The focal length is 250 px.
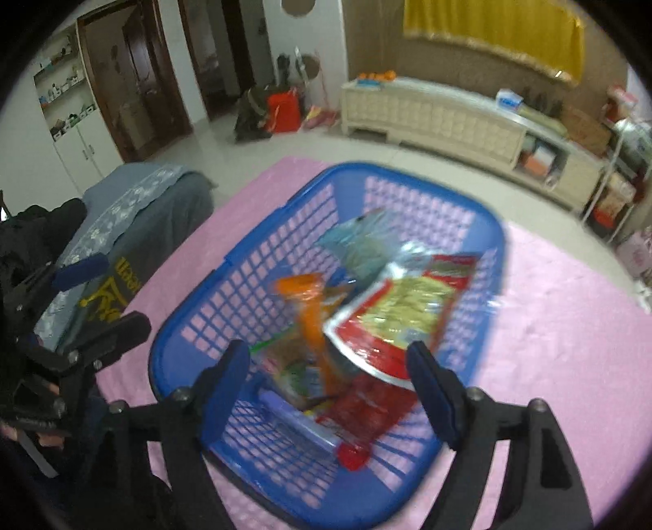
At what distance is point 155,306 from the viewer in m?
0.276

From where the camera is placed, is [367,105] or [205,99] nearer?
[367,105]

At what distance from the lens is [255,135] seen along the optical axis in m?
1.495

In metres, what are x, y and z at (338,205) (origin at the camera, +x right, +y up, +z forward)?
(0.012, 0.073, 0.245)

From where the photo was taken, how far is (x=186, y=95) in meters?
1.626

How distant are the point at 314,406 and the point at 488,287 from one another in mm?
160

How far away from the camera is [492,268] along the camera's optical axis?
6.21 inches

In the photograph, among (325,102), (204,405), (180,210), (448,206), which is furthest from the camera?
(325,102)

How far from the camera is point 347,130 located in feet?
4.578

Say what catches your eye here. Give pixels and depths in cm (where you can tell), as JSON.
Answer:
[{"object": "orange packet", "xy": [310, 301]}, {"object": "blue basket", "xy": [495, 232], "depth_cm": 17.0}, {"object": "pale blue bag", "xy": [358, 241], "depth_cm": 22.4}]

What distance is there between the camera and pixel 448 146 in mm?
1147

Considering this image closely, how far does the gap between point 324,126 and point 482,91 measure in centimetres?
112.7

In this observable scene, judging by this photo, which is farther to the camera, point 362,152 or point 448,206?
point 362,152

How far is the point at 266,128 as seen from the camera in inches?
58.34

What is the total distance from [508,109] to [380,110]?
2.446 feet

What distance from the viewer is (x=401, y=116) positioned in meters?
1.152

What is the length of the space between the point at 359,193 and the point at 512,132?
1300 mm

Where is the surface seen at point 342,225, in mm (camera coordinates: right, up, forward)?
(14, 50, 237)
